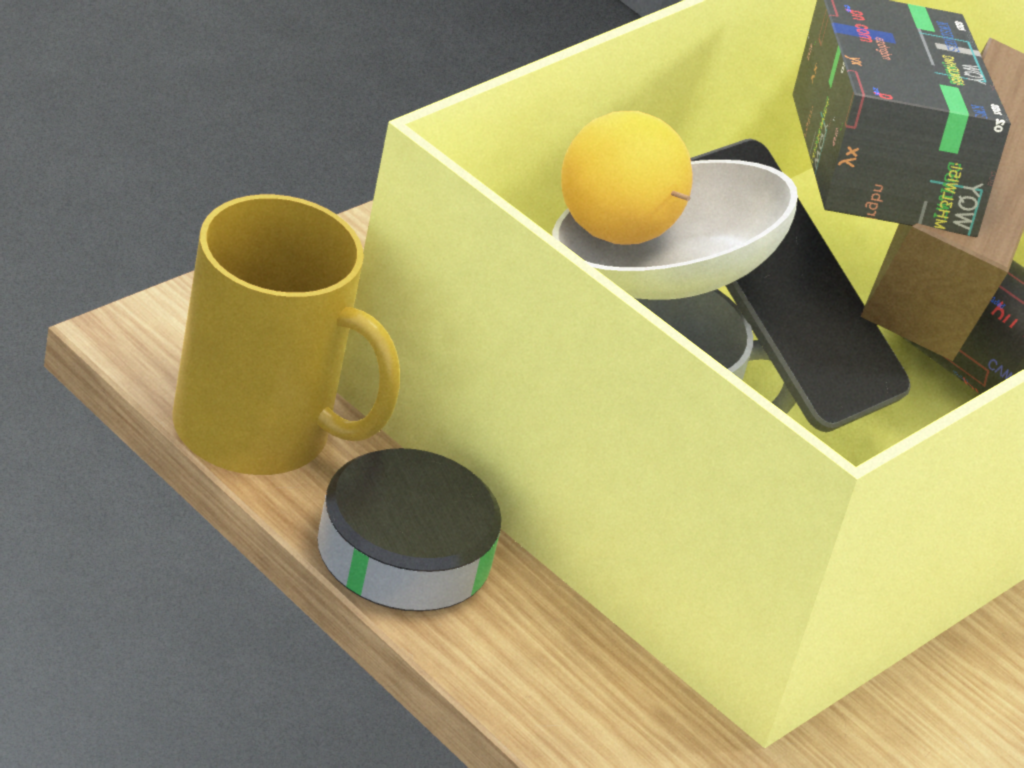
**To pick up the can, how wide is it across?
Options: 5 centimeters | 13 centimeters | 8 centimeters**
8 centimeters

**Give me the range from the camera to the phone.
Options: 332 centimeters | 157 centimeters | 699 centimeters**
157 centimeters

**20 centimeters: is the mug at 274,340 wider than that?
Options: No | Yes**
No

**Compute the depth of the bowl in camera coordinates.
Options: 75 centimeters | 316 centimeters | 154 centimeters**
154 centimeters

